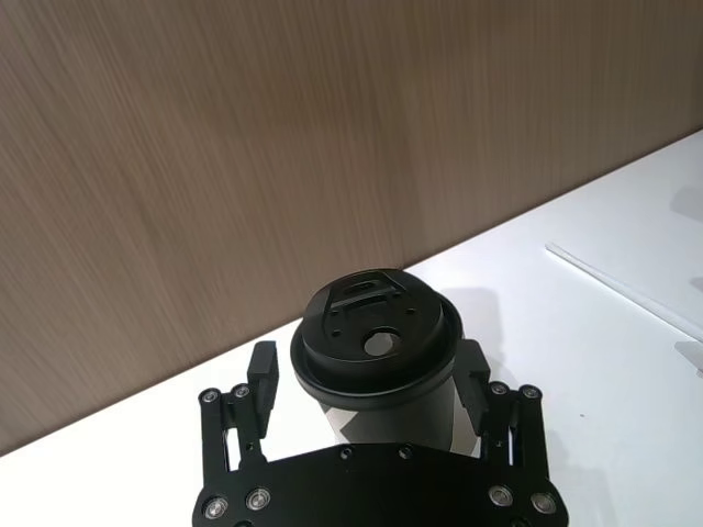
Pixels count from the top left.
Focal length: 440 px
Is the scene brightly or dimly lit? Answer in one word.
Brightly
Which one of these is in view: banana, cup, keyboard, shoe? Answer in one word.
Cup
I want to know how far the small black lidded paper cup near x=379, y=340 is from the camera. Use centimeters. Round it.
20 cm
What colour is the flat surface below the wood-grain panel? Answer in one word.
White
